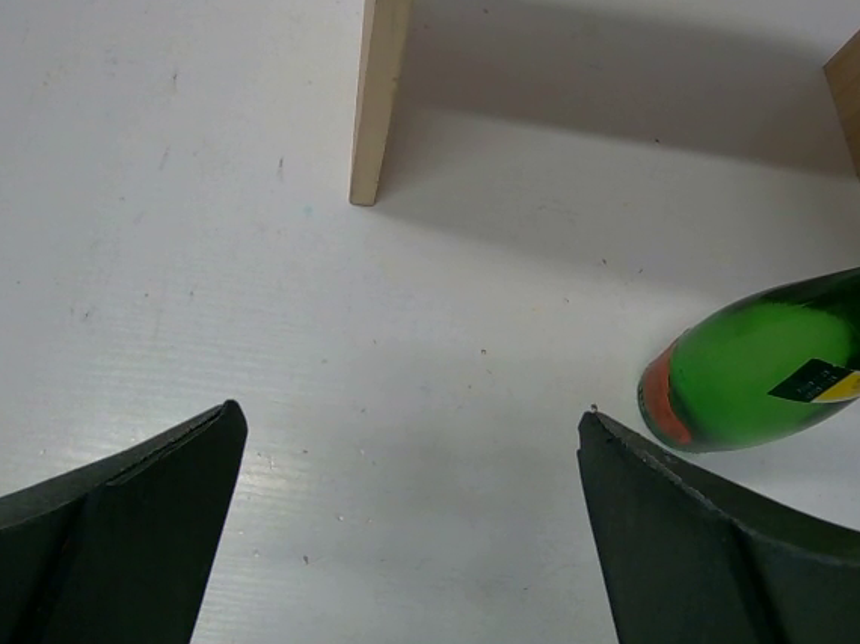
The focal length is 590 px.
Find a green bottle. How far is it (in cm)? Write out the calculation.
Location: (788, 355)
Edge pixels: (765, 291), (810, 426)
Apparent size = √((810 − 765)² + (426 − 291)²) = 142 px
Real size ≈ 6.2 cm
Distance = focal length × real size ÷ apparent size = 590 × 6.2 ÷ 142 = 25.8 cm
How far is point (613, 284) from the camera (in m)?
0.365
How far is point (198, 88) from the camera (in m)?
0.356
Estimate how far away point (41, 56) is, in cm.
34.2
